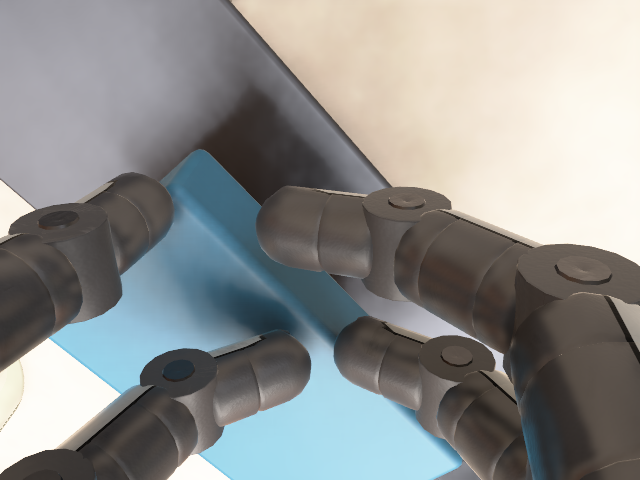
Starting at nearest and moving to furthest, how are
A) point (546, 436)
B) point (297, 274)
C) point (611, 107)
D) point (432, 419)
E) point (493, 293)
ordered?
point (546, 436) → point (493, 293) → point (432, 419) → point (297, 274) → point (611, 107)

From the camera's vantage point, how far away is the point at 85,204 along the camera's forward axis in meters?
0.107

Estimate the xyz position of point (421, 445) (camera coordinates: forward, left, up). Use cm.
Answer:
(15.8, -2.7, -5.5)

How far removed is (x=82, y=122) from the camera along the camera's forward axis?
0.184 meters

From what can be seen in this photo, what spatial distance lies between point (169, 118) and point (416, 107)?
0.075 m

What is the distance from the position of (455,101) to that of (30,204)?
14.4 cm

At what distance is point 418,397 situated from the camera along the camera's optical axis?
0.125m

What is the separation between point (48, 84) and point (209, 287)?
0.091 m

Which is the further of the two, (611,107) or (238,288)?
(611,107)

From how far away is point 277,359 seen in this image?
12.8 centimetres

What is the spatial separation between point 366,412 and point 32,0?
14.8 centimetres

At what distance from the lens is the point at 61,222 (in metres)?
0.099

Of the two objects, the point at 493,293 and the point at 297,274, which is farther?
the point at 297,274

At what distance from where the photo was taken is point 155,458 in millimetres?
107

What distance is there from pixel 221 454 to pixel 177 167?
82 millimetres

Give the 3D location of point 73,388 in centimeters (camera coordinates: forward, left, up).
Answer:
(24.5, 10.3, -6.2)

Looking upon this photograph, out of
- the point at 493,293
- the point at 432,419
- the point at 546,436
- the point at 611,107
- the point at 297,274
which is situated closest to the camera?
the point at 546,436

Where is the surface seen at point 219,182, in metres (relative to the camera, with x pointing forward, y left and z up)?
(0.142, 0.024, 0.014)

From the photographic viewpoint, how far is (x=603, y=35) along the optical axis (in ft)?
0.526

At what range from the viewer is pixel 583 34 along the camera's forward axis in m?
0.161

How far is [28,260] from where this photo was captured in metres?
0.091

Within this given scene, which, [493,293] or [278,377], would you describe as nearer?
[493,293]

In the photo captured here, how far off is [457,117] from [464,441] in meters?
0.099
